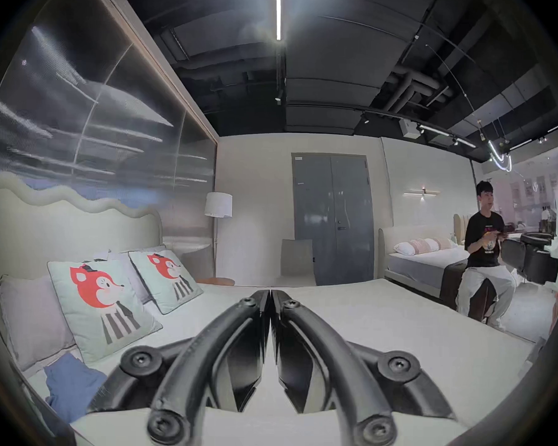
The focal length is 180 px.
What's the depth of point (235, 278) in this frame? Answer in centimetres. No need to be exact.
about 286 centimetres
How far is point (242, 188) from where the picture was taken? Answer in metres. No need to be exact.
about 2.97 metres
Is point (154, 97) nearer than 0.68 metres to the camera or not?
no
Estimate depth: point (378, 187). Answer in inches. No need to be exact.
about 116 inches
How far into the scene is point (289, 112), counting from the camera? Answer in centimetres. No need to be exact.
about 246 centimetres
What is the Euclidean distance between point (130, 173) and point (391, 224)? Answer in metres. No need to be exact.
about 3.81 metres
